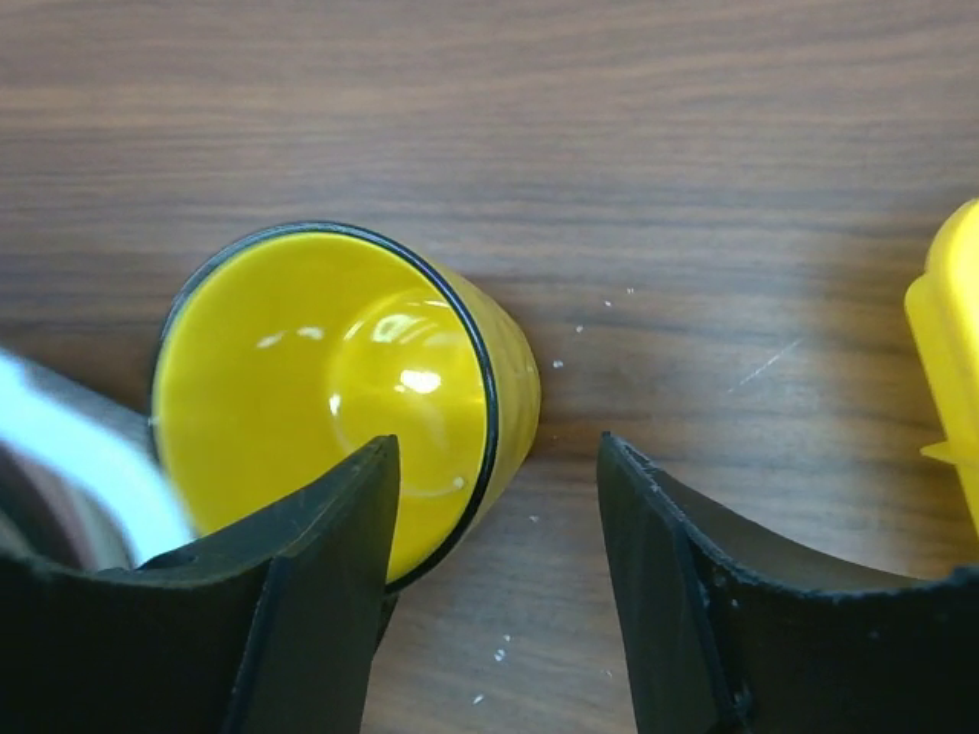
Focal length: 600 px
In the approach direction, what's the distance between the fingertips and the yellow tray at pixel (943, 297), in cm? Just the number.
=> 1.6
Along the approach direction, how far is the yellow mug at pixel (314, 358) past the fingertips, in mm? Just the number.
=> 43
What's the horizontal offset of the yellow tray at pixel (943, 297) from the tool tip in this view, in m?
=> right 0.099
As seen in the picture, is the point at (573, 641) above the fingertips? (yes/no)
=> no
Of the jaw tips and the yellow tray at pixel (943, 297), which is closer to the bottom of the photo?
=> the jaw tips
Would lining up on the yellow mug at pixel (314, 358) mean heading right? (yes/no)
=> no
